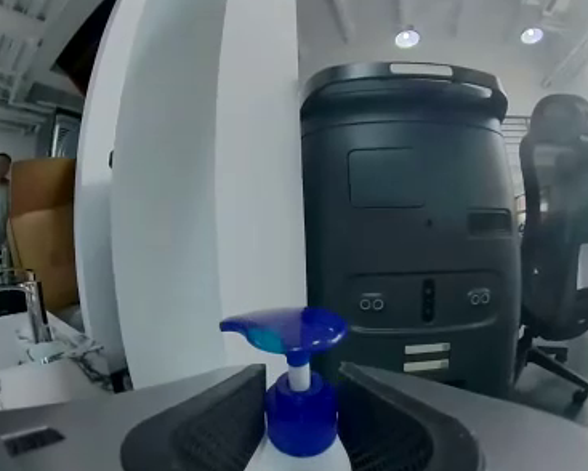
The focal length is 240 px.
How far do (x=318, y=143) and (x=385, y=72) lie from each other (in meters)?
0.196

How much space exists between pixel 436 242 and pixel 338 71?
392mm

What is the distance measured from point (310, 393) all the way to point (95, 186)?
1.189 meters

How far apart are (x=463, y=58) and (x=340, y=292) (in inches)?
241.84

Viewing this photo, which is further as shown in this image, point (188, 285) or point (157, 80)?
point (157, 80)

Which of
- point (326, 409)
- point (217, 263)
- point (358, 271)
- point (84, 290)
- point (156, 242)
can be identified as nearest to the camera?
point (326, 409)

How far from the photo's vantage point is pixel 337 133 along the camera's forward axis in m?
0.483

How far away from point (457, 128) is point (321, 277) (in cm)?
43.5

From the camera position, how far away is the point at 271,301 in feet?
1.055

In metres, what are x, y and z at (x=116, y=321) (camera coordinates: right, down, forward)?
(-0.786, 0.369, 0.896)

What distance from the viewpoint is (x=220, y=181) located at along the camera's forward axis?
236 millimetres

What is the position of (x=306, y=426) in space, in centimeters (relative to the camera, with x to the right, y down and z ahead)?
(0.5, 8.4, 8.9)

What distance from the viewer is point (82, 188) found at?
82.2cm

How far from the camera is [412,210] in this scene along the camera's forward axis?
447 millimetres

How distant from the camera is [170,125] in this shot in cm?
25.7

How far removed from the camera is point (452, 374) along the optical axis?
421 millimetres

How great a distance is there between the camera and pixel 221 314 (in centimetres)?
23.0

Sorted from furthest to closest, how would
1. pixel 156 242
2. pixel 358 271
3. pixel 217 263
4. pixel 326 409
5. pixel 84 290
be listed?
pixel 84 290 > pixel 358 271 > pixel 156 242 > pixel 217 263 > pixel 326 409

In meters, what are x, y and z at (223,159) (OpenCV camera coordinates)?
(-0.073, -0.079, 0.241)

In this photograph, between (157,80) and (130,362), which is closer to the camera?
(157,80)

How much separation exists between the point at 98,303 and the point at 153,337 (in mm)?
872

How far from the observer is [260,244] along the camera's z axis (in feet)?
0.990

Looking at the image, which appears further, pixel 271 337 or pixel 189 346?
pixel 189 346
